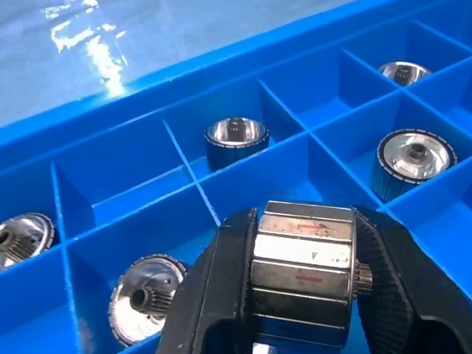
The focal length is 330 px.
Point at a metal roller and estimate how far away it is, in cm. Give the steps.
Location: (412, 155)
Endpoints: (373, 176), (442, 138)
Apparent span = sqrt((442 - 373)^2 + (176 - 138)^2) = 79 px
Actual span ≈ 3.6 cm
Distance = focal length * actual span / apparent span = 330 * 3.6 / 79 = 15.0 cm
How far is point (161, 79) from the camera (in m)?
0.155
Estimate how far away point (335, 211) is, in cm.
8.5
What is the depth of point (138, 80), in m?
0.155
